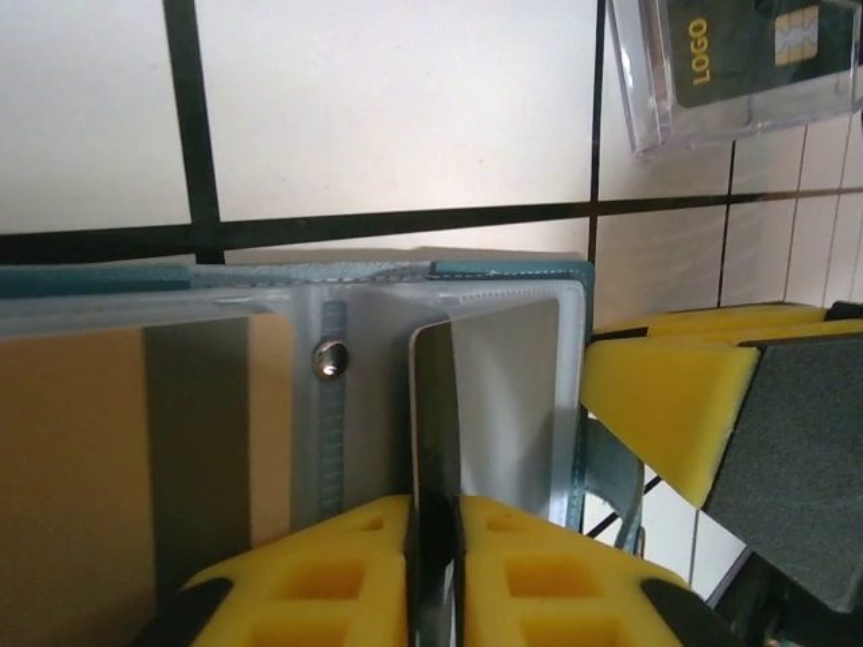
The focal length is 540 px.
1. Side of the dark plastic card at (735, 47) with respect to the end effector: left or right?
right
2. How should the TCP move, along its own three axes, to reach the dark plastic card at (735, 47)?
right by 7.4 cm, up by 7.6 cm, forward by 7.9 cm
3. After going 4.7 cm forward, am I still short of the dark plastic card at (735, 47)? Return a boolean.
true
